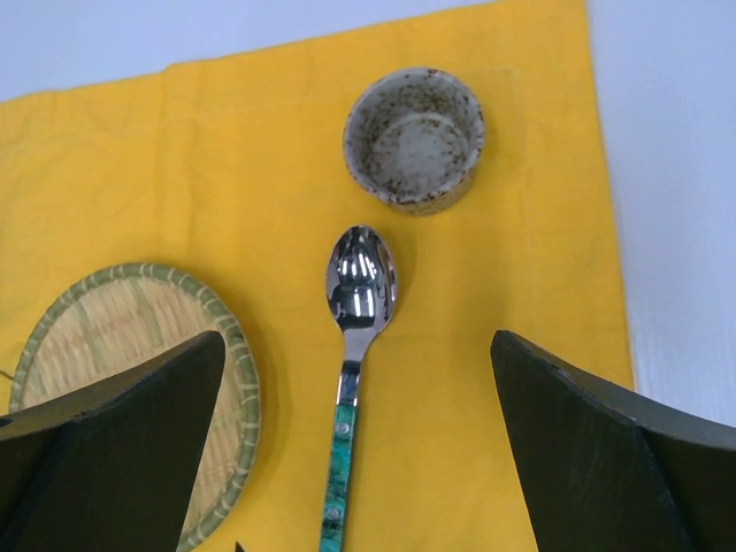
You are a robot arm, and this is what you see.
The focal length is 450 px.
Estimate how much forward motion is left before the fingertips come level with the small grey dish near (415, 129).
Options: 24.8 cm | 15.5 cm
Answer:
15.5 cm
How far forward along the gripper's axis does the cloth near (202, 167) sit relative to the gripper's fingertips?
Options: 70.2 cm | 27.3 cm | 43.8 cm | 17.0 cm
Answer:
17.0 cm
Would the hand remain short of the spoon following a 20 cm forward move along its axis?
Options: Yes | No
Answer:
No
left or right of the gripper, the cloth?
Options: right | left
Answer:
left
